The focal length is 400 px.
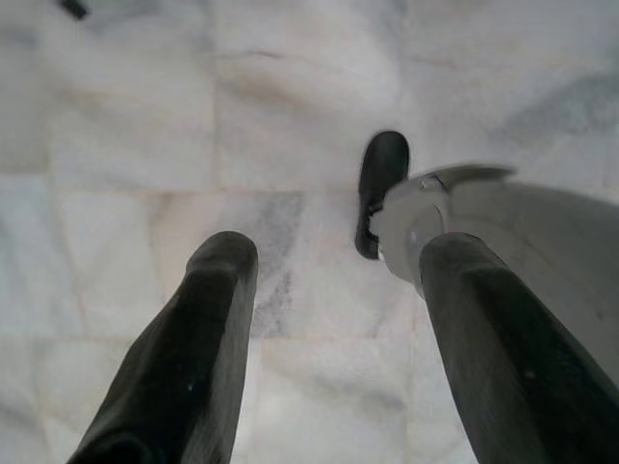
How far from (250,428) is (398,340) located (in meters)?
0.304

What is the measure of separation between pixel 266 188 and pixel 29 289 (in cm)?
42.8

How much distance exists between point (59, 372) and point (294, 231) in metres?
0.473

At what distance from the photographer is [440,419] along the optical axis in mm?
675

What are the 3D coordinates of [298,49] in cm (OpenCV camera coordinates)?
(-2.2, -26.0, 56.5)

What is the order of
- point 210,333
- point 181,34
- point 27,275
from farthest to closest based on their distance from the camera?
1. point 27,275
2. point 181,34
3. point 210,333

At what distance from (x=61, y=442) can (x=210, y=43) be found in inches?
28.35

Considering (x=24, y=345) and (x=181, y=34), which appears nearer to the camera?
(x=181, y=34)

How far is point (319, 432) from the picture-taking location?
27.12 inches

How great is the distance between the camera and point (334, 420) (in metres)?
0.682

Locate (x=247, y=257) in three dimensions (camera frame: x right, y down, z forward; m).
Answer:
(-0.016, 0.006, 0.094)

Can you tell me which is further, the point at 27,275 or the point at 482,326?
the point at 27,275

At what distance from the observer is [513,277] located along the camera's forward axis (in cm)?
7.8

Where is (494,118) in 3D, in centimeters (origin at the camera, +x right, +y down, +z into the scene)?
(26.6, -16.7, 58.2)

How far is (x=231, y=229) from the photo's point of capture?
616mm

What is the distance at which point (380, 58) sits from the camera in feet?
1.860

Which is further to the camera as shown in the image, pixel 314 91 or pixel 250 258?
pixel 314 91

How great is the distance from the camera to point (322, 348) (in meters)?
0.653

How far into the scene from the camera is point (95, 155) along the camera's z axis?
0.602m

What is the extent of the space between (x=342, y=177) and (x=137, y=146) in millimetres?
313

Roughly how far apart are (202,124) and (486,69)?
421 millimetres

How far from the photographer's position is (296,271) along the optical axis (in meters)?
0.625

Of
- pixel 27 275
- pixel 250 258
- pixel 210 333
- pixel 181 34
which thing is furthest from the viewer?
pixel 27 275
